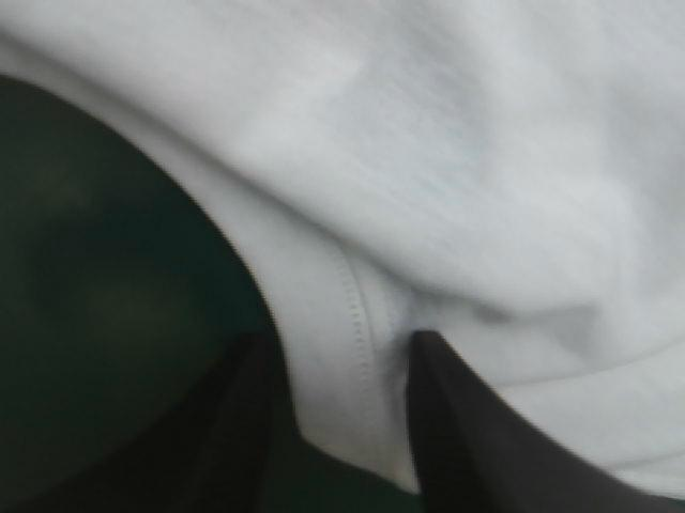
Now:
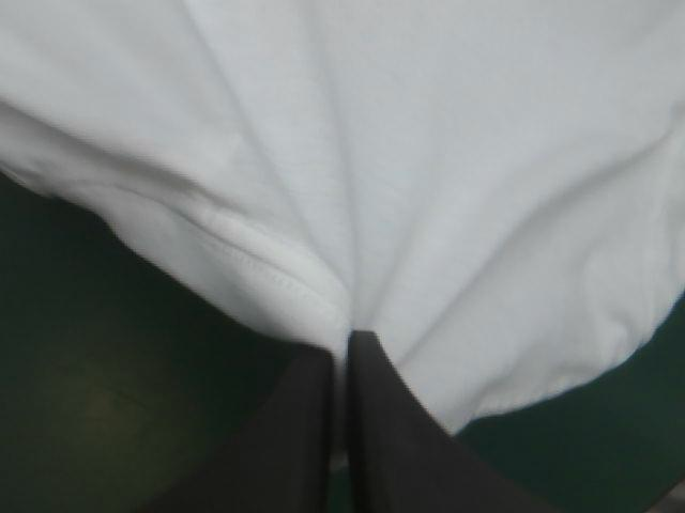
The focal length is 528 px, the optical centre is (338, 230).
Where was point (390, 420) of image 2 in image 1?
on the gripper
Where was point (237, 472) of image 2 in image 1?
on the gripper
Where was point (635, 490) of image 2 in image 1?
out of view
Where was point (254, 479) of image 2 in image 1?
on the gripper
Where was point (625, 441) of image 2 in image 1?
out of view
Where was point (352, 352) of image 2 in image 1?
on the gripper
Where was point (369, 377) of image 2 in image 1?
on the gripper
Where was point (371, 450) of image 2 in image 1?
on the gripper
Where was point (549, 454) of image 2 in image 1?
out of view
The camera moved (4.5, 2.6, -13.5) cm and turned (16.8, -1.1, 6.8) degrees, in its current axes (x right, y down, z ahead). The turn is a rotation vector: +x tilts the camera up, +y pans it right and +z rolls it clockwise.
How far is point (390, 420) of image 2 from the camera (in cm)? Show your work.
In image 1: it moves with the camera, so can't triangulate
Depth ≈ 8.0 cm
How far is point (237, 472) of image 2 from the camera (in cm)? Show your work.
In image 1: it moves with the camera, so can't triangulate
Depth ≈ 6.6 cm
